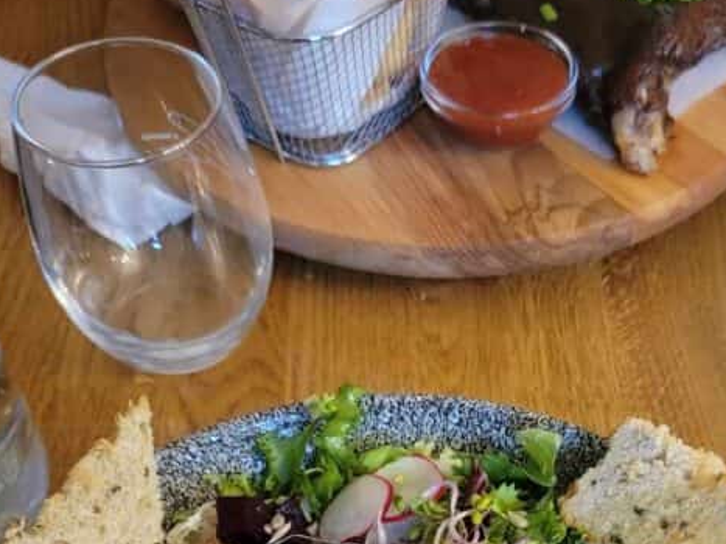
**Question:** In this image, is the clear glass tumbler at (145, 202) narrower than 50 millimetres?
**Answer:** no

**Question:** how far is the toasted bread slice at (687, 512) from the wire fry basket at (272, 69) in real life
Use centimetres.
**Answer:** Straight line: 23.1 centimetres.

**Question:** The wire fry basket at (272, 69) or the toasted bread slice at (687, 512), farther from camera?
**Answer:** The wire fry basket, it's more distant.

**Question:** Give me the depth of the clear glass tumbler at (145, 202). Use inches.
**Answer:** I'd say 20.8 inches.

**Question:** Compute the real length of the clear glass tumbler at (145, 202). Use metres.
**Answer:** About 0.111 metres, I think.

